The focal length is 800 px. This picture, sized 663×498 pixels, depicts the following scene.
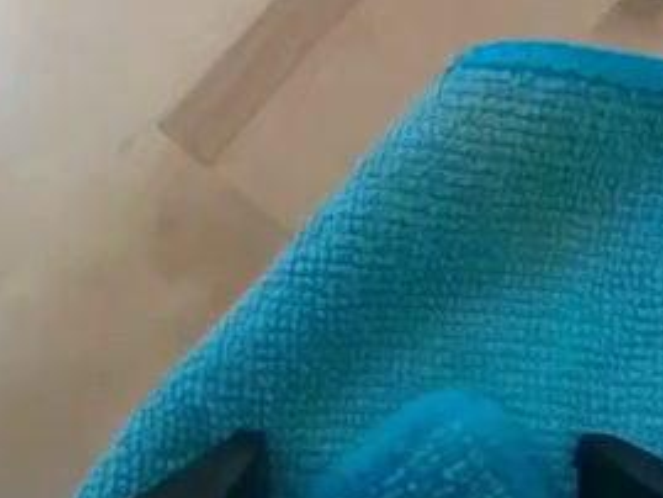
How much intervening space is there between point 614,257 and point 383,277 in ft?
0.103

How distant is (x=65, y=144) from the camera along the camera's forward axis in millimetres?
129

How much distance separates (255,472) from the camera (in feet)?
0.312

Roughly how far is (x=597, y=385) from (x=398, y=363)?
0.085 ft

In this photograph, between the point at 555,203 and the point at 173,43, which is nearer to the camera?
the point at 555,203

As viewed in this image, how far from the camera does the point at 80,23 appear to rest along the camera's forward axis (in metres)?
0.136

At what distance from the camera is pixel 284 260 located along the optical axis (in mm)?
105

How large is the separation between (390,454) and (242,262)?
0.038 metres

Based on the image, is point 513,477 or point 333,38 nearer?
point 513,477

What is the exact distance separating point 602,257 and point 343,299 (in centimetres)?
3.5

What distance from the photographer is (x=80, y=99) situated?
13.2cm

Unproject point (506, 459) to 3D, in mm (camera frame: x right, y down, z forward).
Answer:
(22, 26, 97)

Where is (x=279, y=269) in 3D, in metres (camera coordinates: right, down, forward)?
(-0.007, 0.003, 0.105)

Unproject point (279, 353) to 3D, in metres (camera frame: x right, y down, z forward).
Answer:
(-0.007, 0.013, 0.101)

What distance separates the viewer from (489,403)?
0.331 feet

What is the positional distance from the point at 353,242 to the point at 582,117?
3.6cm

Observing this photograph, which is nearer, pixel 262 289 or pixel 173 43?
pixel 262 289

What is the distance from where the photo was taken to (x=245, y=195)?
12.3 centimetres

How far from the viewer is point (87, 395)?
0.116 m

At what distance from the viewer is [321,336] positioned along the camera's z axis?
4.03 inches

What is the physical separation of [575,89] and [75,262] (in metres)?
0.077
